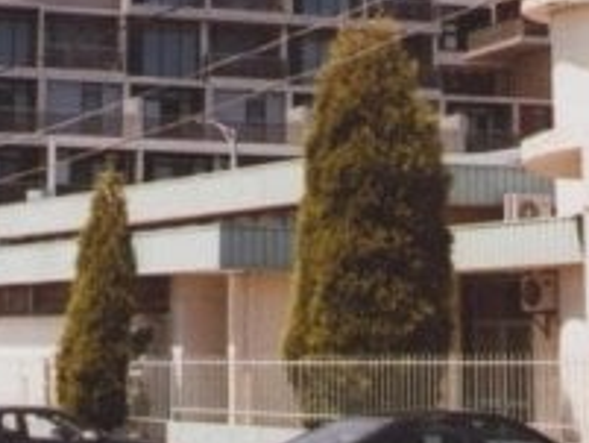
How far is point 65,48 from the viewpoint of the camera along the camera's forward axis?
7549 centimetres

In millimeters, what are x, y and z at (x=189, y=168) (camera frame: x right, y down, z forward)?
(-4462, -2231, 75372)

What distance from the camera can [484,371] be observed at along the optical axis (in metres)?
25.6

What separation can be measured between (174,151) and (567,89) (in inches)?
1820

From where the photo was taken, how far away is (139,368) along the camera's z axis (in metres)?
32.7

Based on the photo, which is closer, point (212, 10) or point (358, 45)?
point (358, 45)

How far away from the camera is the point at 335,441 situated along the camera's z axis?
1813cm

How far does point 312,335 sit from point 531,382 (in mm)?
3254

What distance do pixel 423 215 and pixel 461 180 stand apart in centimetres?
791

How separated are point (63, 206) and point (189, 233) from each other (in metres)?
12.2

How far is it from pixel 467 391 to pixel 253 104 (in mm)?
53666

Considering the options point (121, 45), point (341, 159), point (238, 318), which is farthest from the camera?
point (121, 45)

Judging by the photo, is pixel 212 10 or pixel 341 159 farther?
pixel 212 10

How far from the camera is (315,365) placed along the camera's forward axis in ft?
85.3

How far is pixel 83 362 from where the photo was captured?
32.7 m

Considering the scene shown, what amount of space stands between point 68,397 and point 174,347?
12.7ft

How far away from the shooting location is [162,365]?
104 ft

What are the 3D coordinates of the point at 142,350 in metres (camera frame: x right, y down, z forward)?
(-2.89, 2.44, 33.88)

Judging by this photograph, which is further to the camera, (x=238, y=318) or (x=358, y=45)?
(x=238, y=318)

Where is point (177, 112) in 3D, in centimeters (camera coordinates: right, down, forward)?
(-511, -472, 7756)

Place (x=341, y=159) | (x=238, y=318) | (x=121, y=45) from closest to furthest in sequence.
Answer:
(x=341, y=159), (x=238, y=318), (x=121, y=45)

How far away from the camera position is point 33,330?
41.9m

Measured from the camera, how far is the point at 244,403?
1155 inches
